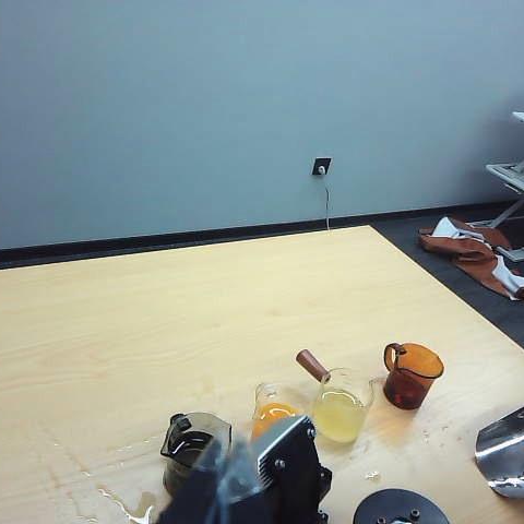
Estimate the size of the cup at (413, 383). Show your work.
Physical size: about 8.0 cm
Endpoints: (413, 343), (413, 408)
Size in the image = 408 - 343 = 65 px
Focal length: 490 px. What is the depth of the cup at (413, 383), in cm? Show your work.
Distance from the camera = focal length * physical size / size in the image = 490 * 8.0 / 65 = 60.3 cm
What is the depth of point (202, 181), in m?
2.122
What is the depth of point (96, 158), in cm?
183.6
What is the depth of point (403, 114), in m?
2.424
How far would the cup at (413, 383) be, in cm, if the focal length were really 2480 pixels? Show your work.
Distance from the camera = focal length * physical size / size in the image = 2480 * 8.0 / 65 = 305.2 cm
